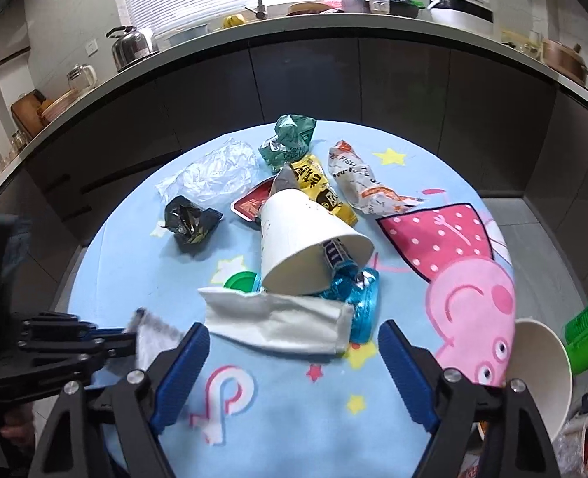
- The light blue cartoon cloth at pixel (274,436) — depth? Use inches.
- Depth: 5.2 inches.
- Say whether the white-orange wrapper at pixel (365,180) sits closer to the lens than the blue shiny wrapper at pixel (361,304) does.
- nope
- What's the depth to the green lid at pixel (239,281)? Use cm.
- That's 21.7 centimetres.
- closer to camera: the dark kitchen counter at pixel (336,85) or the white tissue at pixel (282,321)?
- The nearer one is the white tissue.
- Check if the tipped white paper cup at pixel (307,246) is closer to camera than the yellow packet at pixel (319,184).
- yep
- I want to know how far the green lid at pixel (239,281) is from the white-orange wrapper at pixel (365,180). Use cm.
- Best guess: 15.0 centimetres.
